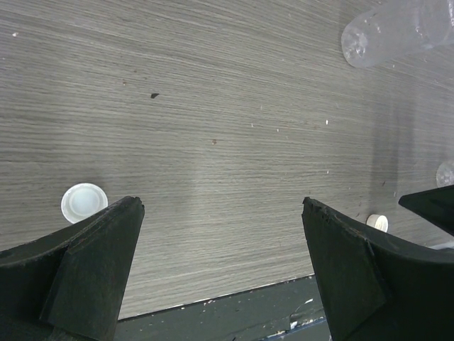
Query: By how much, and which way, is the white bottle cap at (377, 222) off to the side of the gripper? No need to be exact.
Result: Right 0.21 meters
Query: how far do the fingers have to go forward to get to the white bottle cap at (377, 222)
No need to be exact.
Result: 0.11 meters
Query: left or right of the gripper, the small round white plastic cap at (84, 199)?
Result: Left
